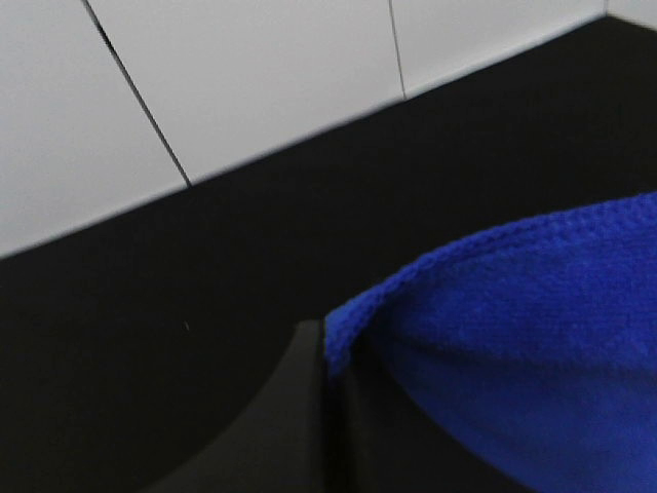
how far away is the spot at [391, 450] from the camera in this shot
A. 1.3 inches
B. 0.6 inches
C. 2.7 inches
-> C
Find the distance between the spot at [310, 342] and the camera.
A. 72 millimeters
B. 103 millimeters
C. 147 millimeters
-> B
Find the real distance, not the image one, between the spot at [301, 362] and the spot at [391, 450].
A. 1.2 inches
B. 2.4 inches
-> A
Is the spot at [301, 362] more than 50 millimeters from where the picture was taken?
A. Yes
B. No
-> A
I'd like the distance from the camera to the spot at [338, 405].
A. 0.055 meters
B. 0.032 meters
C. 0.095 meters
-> C
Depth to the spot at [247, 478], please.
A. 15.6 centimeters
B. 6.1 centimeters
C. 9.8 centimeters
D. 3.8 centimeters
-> B
